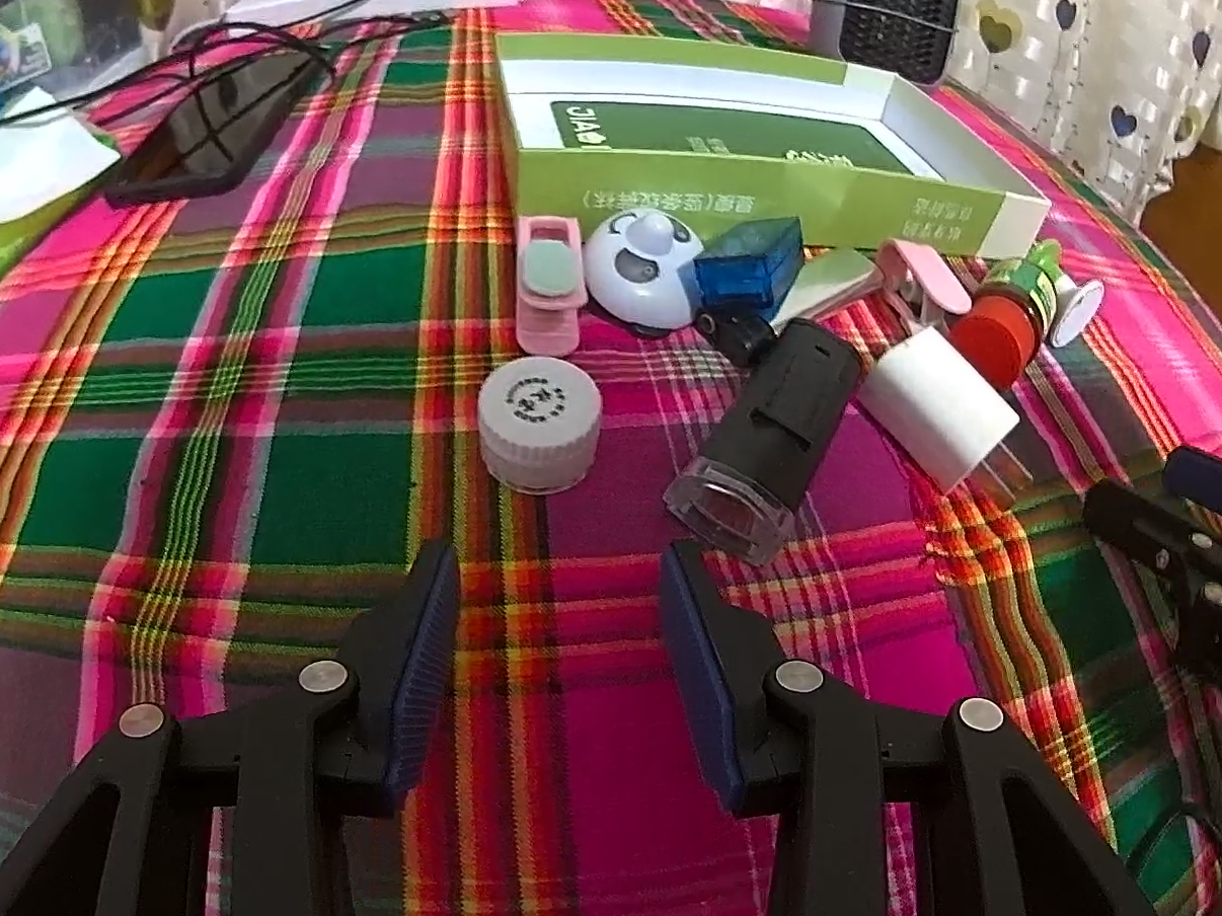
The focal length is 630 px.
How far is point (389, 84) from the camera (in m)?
0.303
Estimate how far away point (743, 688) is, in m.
0.074
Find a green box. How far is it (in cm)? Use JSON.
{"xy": [716, 136], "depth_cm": 27.3}
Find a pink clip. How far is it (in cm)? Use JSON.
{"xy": [553, 296], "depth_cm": 15.5}
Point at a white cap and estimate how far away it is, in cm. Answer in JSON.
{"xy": [536, 405], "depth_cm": 13.4}
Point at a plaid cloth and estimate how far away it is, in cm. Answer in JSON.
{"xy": [199, 433], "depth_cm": 14.6}
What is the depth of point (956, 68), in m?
0.604
